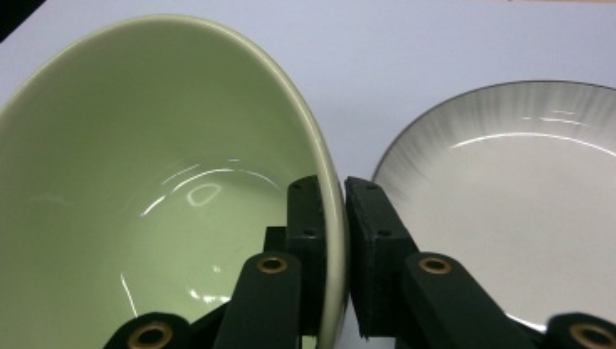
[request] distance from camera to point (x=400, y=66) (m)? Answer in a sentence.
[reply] From where the picture was taken, point (x=400, y=66) is about 0.291 meters away.
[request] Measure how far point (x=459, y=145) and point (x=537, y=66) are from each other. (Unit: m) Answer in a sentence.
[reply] The segment joining point (x=459, y=145) and point (x=537, y=66) has a length of 0.094 meters.
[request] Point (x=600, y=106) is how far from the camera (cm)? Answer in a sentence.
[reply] Measured from the camera, point (x=600, y=106) is 20.4 centimeters away.
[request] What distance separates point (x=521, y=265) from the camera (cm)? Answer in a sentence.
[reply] The distance from the camera to point (x=521, y=265) is 19.0 centimeters.
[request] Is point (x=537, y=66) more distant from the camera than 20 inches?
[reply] No
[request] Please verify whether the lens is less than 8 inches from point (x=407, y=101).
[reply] No
